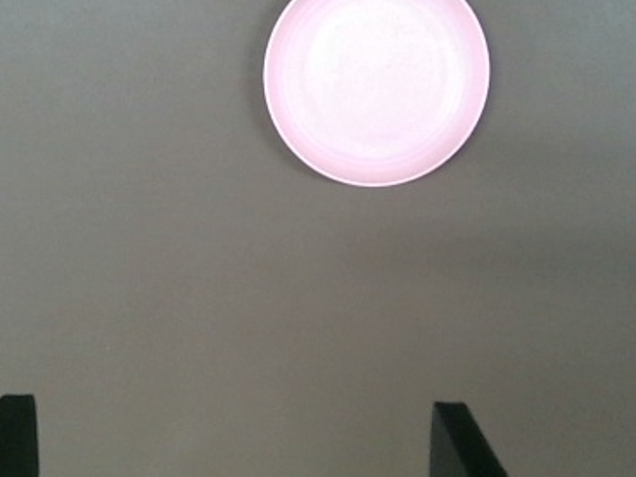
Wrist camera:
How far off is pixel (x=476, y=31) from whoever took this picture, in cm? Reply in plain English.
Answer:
Along the camera's viewing axis, pixel (x=476, y=31) is 57.7 cm out.
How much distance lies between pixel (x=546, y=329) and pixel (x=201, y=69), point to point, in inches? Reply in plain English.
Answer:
Between pixel (x=546, y=329) and pixel (x=201, y=69), the distance is 16.5 in.
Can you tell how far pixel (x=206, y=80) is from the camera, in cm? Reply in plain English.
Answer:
The distance between the lens and pixel (x=206, y=80) is 60.7 cm.
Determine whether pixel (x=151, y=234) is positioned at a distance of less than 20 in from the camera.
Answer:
Nope
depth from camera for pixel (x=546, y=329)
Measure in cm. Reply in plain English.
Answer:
Along the camera's viewing axis, pixel (x=546, y=329) is 68.3 cm out.
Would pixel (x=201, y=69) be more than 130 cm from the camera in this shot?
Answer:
Nope
